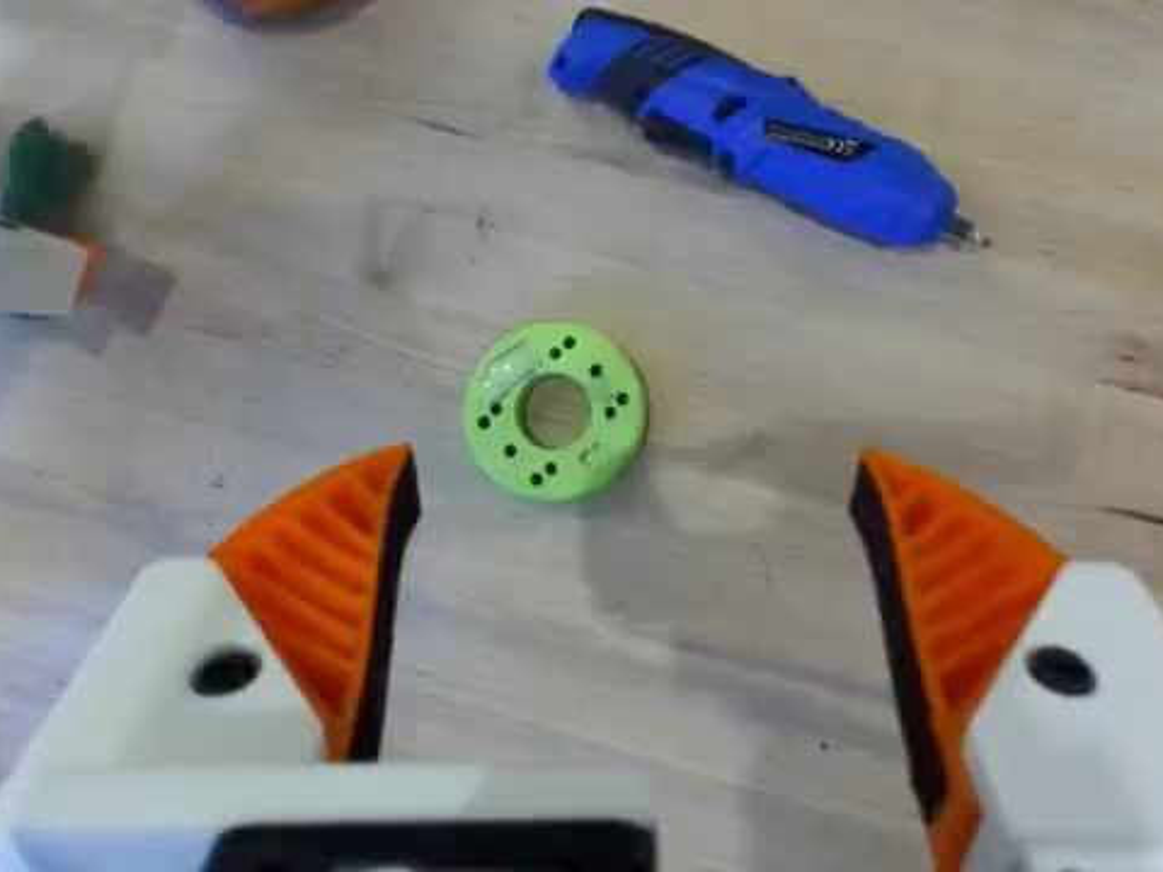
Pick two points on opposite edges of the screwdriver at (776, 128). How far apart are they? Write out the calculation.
True span: about 5.3 cm
Endpoints: (749, 187), (799, 82)
Span in pixels = sqrt((799 - 749)^2 + (187 - 82)^2) = 116 px
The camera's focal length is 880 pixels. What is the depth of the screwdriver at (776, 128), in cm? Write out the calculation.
Distance = focal length * true span / span in pixels = 880 * 5.3 / 116 = 40.2 cm
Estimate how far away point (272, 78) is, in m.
0.468
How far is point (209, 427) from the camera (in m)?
0.471
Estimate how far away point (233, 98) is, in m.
0.469
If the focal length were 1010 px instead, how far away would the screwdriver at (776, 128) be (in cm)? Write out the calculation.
Distance = focal length * true span / span in pixels = 1010 * 5.3 / 116 = 46.1 cm
